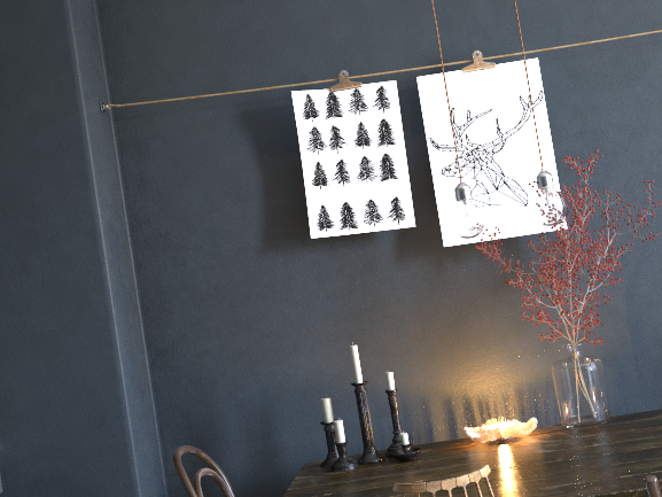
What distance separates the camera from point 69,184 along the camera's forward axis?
3699mm

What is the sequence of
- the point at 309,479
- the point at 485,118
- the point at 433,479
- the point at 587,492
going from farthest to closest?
the point at 485,118
the point at 309,479
the point at 433,479
the point at 587,492

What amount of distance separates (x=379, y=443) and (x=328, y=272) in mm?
675

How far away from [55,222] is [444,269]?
4.73 ft

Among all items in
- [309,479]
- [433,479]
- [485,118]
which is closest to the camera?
[433,479]

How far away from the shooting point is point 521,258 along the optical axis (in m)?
3.83

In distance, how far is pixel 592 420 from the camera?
3.47m

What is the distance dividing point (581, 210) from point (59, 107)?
1901mm

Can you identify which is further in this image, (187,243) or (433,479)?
(187,243)

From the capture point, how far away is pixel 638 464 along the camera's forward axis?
2.83 meters

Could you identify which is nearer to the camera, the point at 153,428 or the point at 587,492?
the point at 587,492

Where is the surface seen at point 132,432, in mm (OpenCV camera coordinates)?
(-706, 654, 3669)

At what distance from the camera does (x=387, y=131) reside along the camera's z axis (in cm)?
379

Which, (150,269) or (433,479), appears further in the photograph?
(150,269)

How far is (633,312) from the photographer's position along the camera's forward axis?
12.4 ft

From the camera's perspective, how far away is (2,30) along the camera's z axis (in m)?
3.73

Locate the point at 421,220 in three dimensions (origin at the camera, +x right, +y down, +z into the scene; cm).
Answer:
(35, -11, 387)

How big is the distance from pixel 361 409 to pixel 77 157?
1361 millimetres

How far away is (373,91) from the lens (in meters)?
3.80

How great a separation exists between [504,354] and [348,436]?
669 millimetres

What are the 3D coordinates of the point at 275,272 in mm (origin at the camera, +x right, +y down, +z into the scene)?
(-211, 92, 3919)

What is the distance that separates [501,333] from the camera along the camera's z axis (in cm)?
383

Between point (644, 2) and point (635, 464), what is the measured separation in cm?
184
